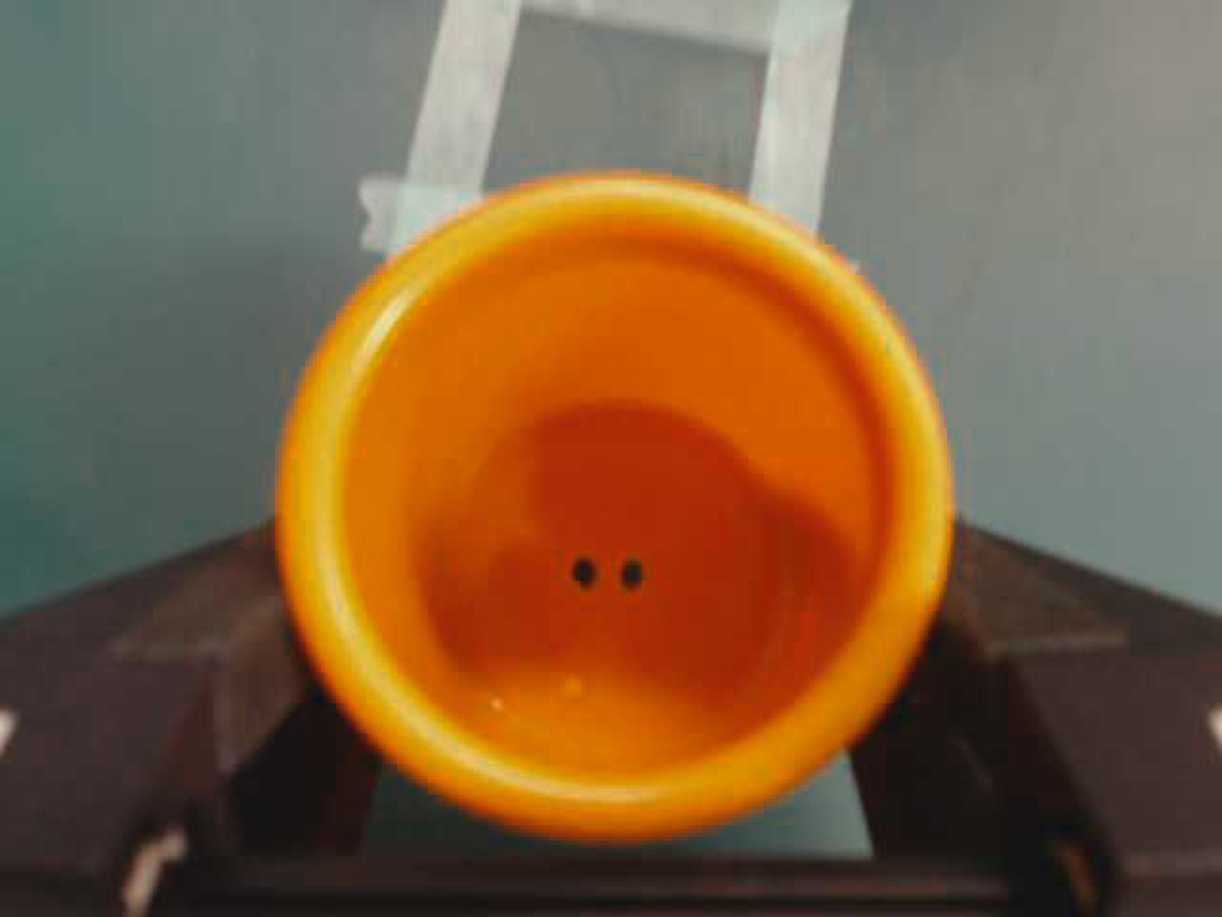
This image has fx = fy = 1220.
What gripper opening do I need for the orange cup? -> 0.057 m
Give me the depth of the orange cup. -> 0.154 m
